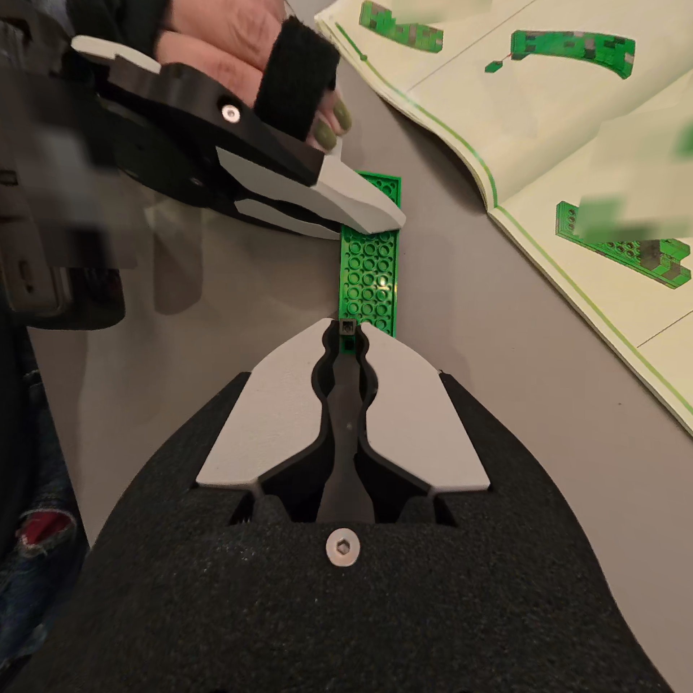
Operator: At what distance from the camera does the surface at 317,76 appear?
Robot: Around 113 mm.
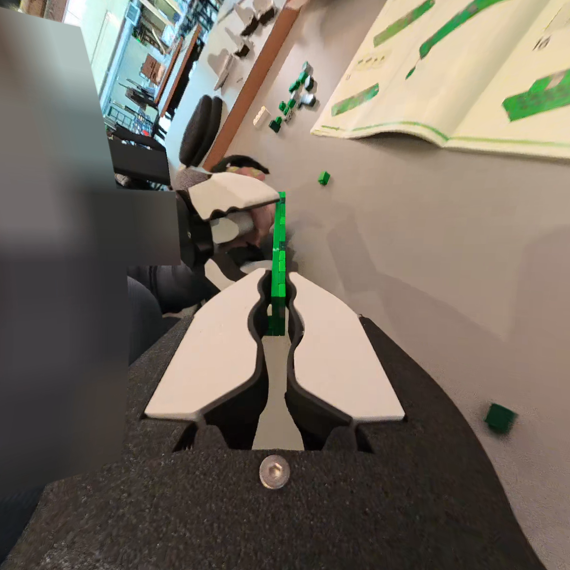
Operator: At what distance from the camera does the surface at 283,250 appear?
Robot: Around 138 mm.
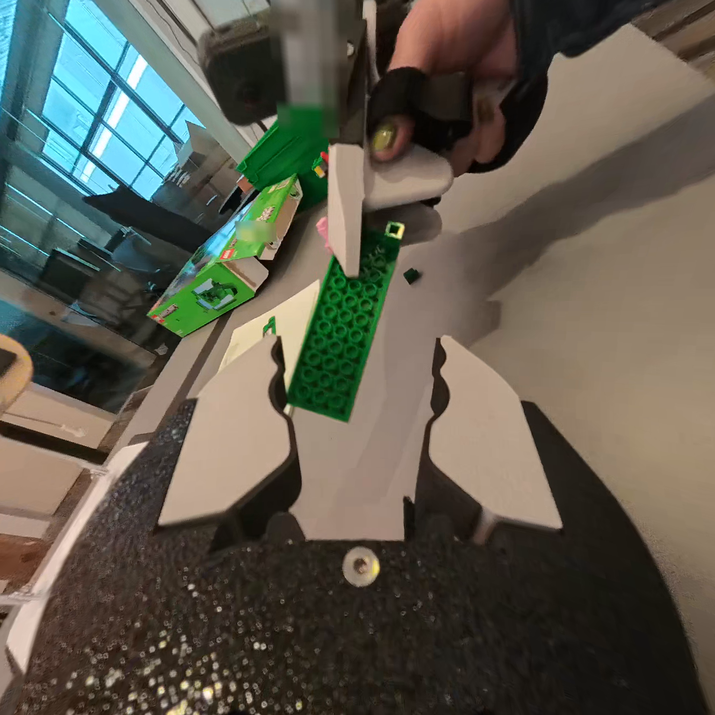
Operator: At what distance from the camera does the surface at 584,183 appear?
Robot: Around 205 mm.
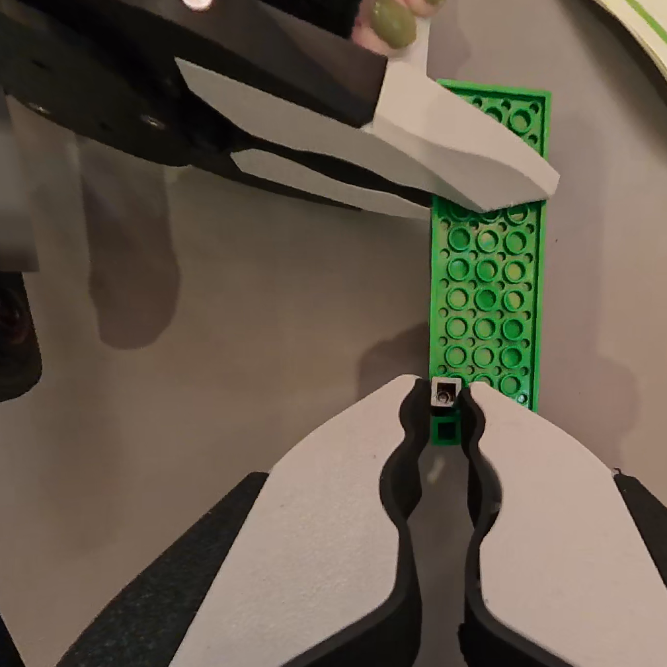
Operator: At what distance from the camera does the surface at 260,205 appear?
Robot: Around 218 mm.
